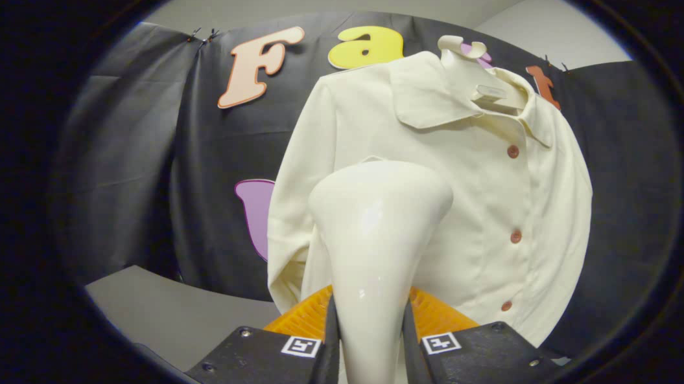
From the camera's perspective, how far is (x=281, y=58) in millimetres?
503

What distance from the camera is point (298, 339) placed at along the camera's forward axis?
6.6 centimetres

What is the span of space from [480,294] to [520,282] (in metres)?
0.056

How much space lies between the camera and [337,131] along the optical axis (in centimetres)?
18.6

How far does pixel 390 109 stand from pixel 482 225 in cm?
14.6

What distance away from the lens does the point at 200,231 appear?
0.517 m

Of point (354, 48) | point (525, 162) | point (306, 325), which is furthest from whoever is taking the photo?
point (354, 48)

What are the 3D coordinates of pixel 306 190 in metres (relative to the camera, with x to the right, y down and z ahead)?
(-0.031, -0.001, 0.183)

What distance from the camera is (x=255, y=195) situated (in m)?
0.539

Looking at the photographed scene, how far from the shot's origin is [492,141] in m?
0.158

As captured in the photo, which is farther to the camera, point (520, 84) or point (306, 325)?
point (520, 84)

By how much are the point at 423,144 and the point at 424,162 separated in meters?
0.018

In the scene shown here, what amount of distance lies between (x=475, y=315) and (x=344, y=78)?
12.43 inches

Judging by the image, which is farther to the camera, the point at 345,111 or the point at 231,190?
the point at 231,190

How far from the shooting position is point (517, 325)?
13.7 centimetres

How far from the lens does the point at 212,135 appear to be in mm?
522

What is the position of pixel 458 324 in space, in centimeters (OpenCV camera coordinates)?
(5.4, 7.6, 7.3)

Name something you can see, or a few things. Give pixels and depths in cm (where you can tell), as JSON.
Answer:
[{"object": "black cloth wall", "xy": [147, 168]}, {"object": "pale hanger", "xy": [474, 53]}, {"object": "cream button-up shirt", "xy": [471, 175], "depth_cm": 15.8}, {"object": "glossy cream garment steamer", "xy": [374, 239], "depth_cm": 10.4}]
